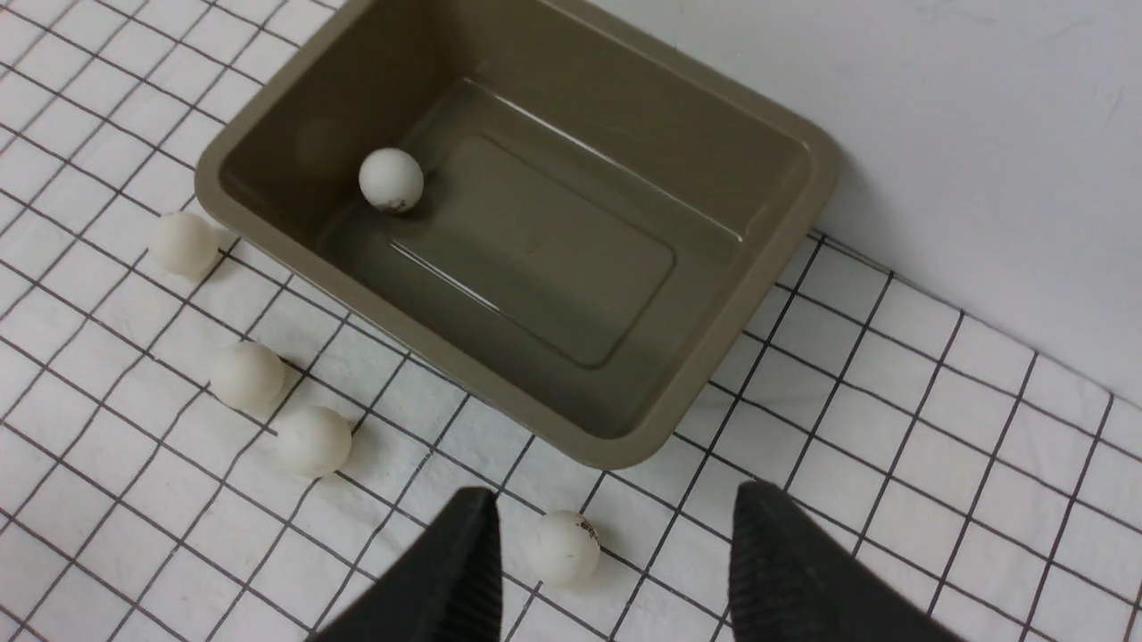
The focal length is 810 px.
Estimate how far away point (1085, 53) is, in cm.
32.3
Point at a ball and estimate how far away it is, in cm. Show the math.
Location: (390, 176)
Opposite edges: (361, 165), (421, 195)
Size in pixels = √((421 − 361)² + (195 − 165)²) = 67 px
Real size ≈ 4.1 cm
Distance = focal length × real size / size in pixels = 810 × 4.1 / 67 = 49.6 cm
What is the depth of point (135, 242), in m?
0.543
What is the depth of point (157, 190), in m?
0.559
